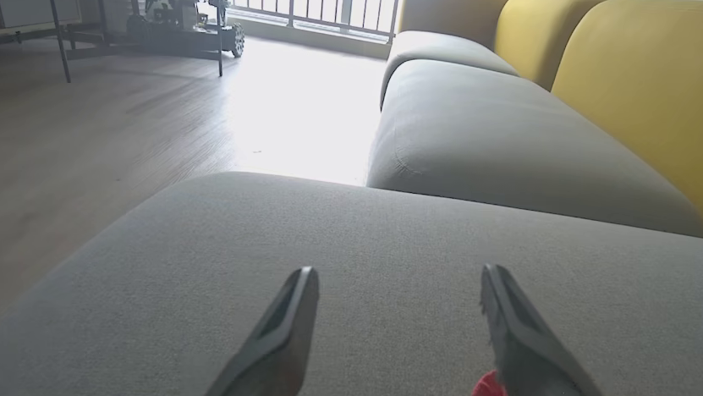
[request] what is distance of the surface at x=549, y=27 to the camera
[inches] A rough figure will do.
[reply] 65 in
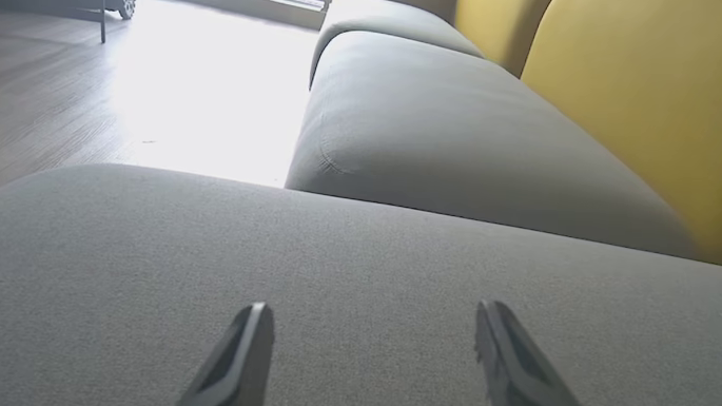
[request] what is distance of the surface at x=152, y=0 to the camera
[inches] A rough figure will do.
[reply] 133 in
